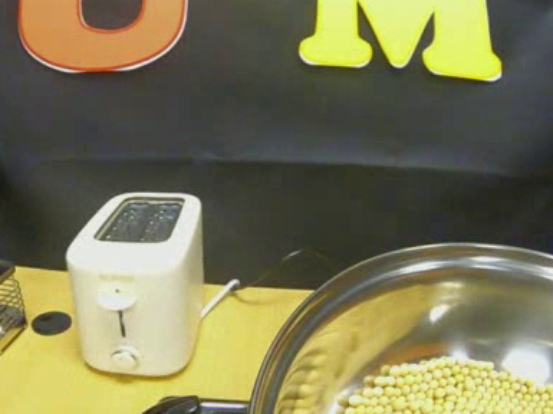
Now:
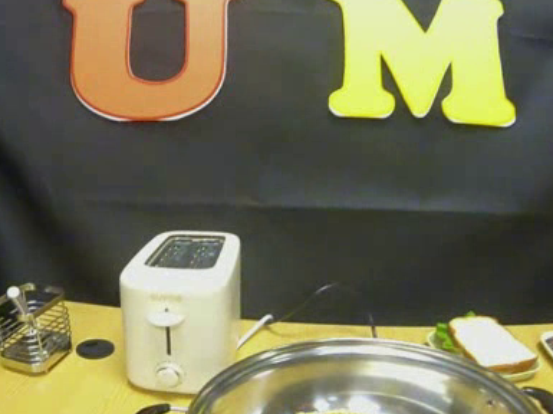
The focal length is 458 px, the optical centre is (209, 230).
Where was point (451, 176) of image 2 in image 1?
[432, 131]
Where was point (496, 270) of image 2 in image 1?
[477, 235]
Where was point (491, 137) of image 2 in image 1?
[475, 92]
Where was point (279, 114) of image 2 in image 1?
[245, 62]
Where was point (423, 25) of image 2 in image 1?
out of view
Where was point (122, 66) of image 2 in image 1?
[74, 15]
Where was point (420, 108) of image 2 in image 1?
[399, 58]
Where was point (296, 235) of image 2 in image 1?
[263, 191]
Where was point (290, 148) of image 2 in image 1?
[257, 99]
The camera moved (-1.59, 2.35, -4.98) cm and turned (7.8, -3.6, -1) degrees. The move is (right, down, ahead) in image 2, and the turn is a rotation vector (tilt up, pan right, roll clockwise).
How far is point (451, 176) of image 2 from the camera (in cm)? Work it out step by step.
In image 1: (432, 131)
Lens distortion: too large to triangulate
Depth ≈ 68.7 cm
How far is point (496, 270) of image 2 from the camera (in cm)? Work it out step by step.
In image 1: (477, 235)
Lens distortion: too large to triangulate
Depth ≈ 69.7 cm
